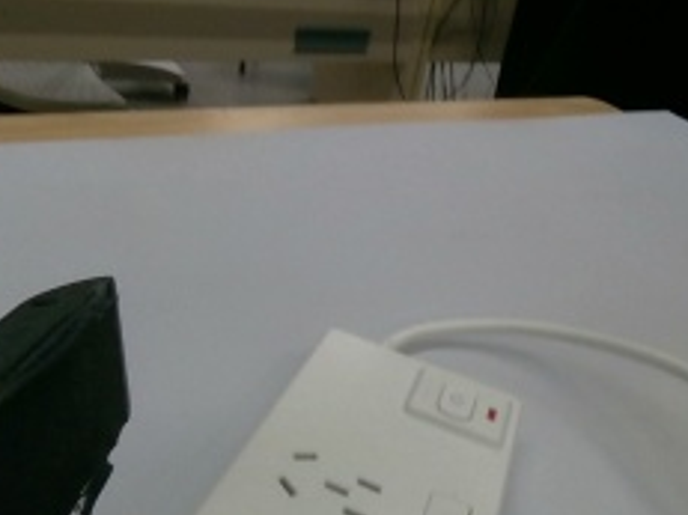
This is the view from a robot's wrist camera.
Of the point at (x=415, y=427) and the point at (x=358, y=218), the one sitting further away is the point at (x=358, y=218).
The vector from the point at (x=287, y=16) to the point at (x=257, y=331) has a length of 54 inches.
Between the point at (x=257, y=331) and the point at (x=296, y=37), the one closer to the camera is the point at (x=257, y=331).
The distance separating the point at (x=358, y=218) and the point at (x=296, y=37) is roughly 50 inches.
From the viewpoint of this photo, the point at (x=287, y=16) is 60 inches away.
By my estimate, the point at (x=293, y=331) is 12 inches from the camera.
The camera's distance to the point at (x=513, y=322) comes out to 12 inches.
